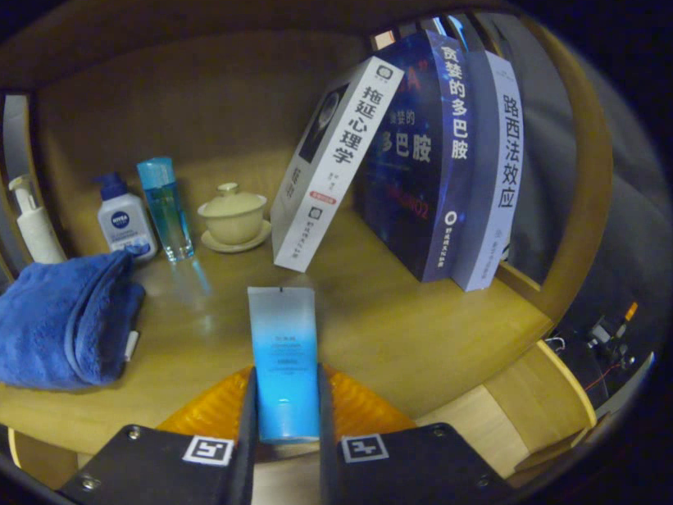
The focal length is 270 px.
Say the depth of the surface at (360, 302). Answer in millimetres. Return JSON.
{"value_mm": 220}
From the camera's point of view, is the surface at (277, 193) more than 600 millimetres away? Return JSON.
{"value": false}
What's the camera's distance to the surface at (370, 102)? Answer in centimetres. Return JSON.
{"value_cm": 19.3}
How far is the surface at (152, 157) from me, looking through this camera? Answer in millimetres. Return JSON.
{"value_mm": 276}
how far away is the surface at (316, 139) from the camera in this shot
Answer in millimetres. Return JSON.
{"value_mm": 252}
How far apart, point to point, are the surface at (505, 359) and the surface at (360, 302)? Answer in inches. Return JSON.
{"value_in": 5.3}
